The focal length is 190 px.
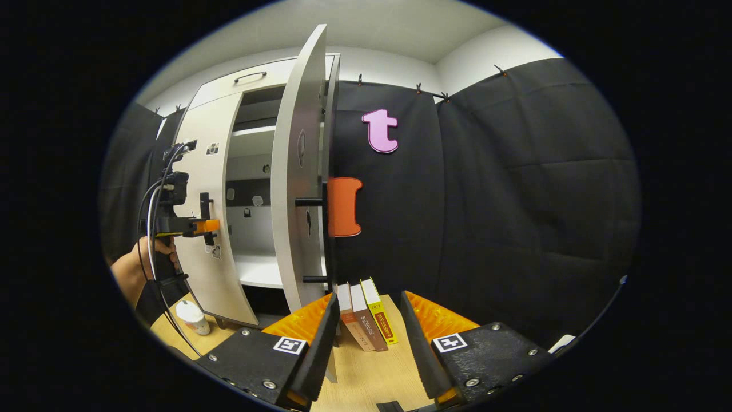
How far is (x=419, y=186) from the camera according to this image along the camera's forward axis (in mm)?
721

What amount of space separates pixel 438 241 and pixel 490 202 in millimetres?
307

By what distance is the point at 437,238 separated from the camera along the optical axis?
0.757 meters

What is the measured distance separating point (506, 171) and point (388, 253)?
581 millimetres

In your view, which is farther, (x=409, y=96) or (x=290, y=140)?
(x=409, y=96)

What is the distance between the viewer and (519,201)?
1.442 feet

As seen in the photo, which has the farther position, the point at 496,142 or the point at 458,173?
the point at 458,173

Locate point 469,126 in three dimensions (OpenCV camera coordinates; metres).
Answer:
(0.435, -0.403, 0.610)

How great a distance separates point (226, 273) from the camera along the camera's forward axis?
29.9 centimetres

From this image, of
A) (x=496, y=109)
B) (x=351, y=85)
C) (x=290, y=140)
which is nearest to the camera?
(x=290, y=140)

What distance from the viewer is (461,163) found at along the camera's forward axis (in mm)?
677

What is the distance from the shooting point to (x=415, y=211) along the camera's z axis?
0.727 metres

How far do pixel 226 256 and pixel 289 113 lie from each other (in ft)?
1.165

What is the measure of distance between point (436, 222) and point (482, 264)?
0.936ft

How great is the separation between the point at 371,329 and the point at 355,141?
2.285 ft

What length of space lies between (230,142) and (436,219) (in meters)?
0.791

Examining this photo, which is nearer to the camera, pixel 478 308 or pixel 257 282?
pixel 257 282

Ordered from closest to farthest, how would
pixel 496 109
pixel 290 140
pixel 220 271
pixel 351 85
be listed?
pixel 290 140 → pixel 220 271 → pixel 496 109 → pixel 351 85

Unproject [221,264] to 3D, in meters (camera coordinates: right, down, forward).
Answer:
(-0.321, 0.134, 0.291)

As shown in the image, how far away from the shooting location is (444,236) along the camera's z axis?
2.556ft

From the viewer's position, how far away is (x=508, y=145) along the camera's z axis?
1.487 feet

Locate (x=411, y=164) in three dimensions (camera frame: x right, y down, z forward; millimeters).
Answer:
(181, -213, 708)

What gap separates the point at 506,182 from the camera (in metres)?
0.485
